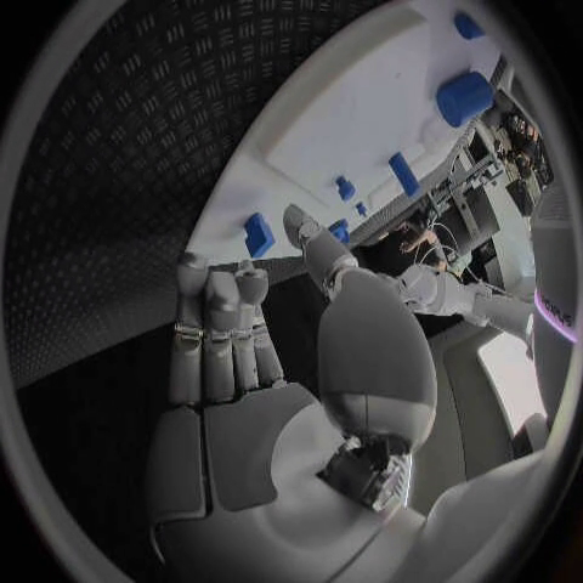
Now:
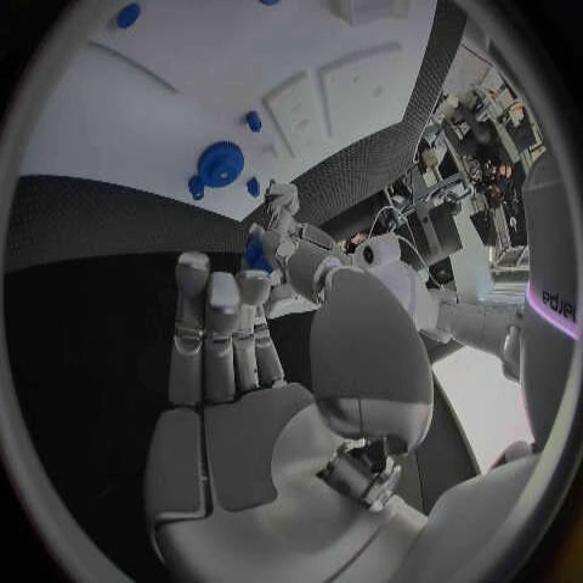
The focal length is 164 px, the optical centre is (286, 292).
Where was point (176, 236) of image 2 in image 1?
[280, 274]
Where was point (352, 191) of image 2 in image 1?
[402, 206]
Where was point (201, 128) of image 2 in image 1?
[330, 218]
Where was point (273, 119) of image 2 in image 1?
[370, 201]
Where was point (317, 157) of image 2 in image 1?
[385, 204]
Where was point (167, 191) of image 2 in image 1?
[293, 254]
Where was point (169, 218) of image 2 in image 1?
[283, 266]
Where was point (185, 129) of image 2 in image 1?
[322, 221]
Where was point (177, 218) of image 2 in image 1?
[288, 264]
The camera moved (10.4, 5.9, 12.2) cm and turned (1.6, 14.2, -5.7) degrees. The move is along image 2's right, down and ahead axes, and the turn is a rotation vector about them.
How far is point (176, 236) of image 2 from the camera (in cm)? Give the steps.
In image 1: (280, 274)
Lens distortion: too large to triangulate
Depth ≈ 27.6 cm
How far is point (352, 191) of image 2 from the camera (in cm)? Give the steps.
In image 1: (402, 206)
Lens distortion: too large to triangulate
Depth ≈ 46.9 cm
